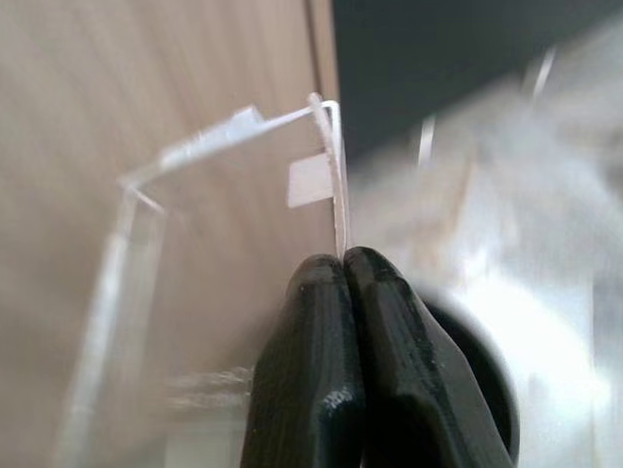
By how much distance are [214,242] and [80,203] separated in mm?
133

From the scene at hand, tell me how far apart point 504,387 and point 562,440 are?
32.2 centimetres

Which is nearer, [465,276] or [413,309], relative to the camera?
[413,309]

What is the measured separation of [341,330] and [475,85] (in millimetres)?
859

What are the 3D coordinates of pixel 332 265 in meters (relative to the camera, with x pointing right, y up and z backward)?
(0.004, -0.006, -0.081)

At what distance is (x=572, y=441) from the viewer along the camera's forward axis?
665 mm

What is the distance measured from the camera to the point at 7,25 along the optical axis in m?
0.199

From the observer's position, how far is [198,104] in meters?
0.287

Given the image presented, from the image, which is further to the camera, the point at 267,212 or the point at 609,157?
the point at 609,157

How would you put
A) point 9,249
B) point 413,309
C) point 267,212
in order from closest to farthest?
point 413,309, point 9,249, point 267,212

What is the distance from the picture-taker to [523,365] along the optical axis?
743 mm

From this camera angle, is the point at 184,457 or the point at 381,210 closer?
the point at 184,457

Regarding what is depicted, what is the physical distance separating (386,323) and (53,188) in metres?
0.276

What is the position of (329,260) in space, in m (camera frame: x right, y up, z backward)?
(0.004, -0.005, -0.085)

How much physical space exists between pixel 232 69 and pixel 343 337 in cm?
26.4

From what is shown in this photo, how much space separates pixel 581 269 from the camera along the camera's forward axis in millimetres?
832

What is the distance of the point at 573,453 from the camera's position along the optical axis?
655 millimetres

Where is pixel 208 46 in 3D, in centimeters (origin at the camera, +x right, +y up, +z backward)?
(-6.6, 12.1, -26.3)

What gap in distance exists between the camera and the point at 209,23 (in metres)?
0.253

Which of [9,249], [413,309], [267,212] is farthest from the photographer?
[267,212]

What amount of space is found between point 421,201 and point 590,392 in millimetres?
490

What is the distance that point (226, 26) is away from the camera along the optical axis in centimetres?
26.1

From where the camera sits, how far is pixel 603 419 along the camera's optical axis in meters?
0.677
